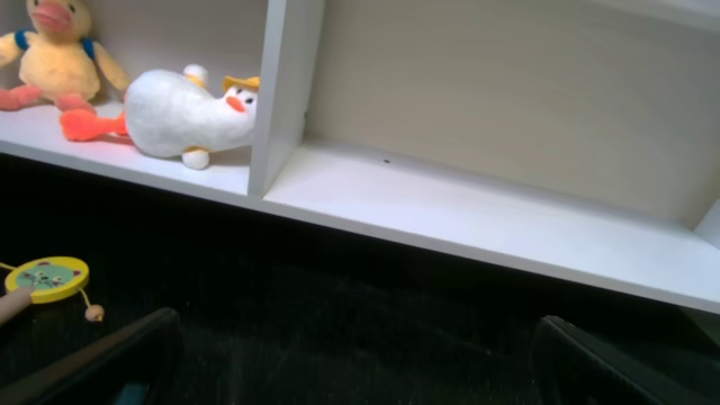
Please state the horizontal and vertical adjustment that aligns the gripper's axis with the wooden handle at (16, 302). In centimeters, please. The alignment correction needed for the wooden handle at (16, 302) in the tool frame is 24.4 cm to the left and 10.8 cm down.
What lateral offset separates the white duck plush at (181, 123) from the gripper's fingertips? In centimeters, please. 15.4 cm to the left to line up with the white duck plush at (181, 123).
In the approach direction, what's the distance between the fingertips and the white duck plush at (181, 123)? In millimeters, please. About 231 mm.
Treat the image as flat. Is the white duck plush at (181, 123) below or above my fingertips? In the image, the white duck plush at (181, 123) is above the fingertips.
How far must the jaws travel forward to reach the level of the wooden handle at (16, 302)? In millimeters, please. That'd be 118 mm.
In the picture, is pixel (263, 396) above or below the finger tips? Pixel (263, 396) appears below the finger tips in the picture.
